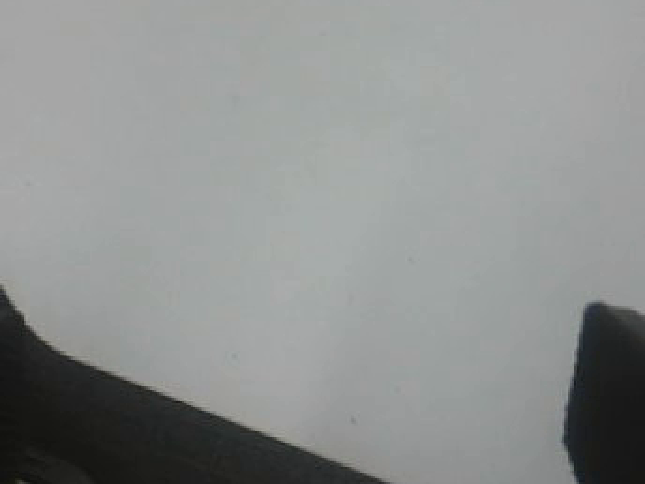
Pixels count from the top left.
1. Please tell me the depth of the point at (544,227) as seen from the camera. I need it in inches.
14.9 inches
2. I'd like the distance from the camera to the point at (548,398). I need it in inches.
14.7 inches
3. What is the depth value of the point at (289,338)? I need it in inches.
14.4 inches
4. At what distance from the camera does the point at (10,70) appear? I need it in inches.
14.3 inches
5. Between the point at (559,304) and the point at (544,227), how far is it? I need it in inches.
1.2 inches
